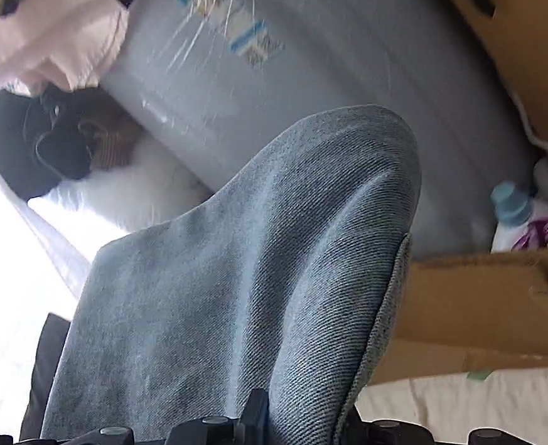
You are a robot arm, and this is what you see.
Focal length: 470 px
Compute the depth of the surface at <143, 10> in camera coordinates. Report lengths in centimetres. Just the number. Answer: 59.2
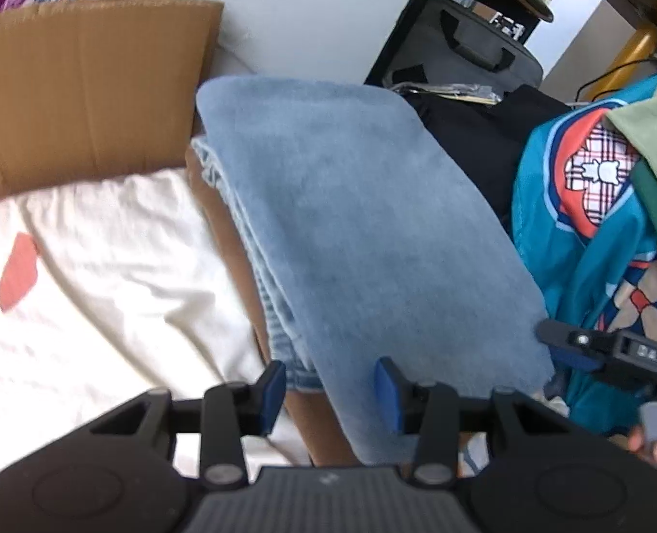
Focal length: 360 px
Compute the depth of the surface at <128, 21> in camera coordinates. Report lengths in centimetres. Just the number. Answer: 19.3
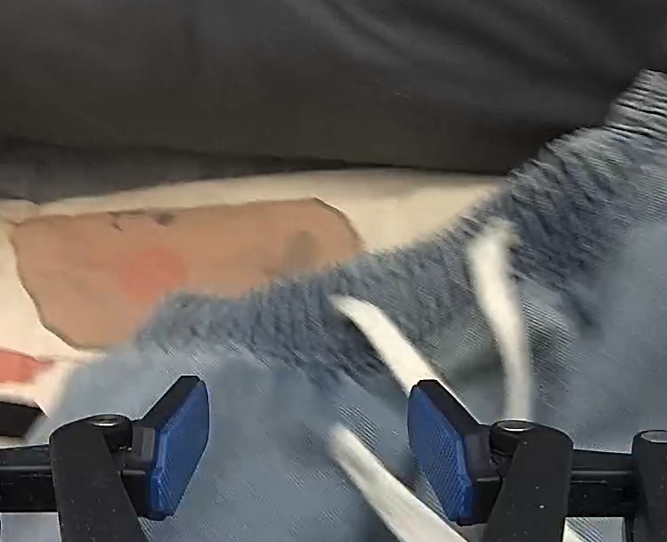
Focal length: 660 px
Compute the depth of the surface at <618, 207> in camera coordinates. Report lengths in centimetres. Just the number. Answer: 22.7
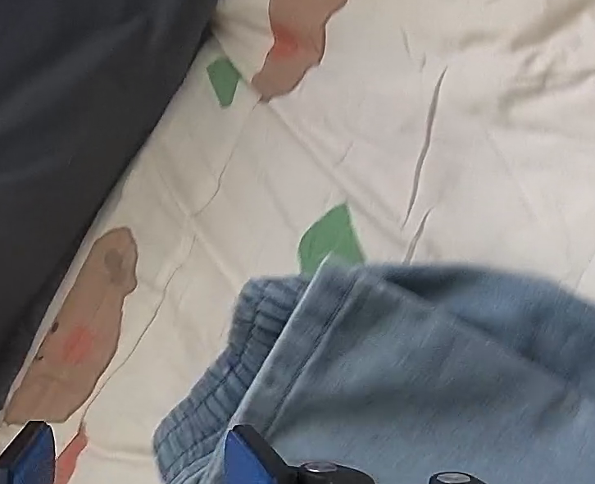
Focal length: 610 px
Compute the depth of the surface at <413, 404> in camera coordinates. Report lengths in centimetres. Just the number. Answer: 28.4
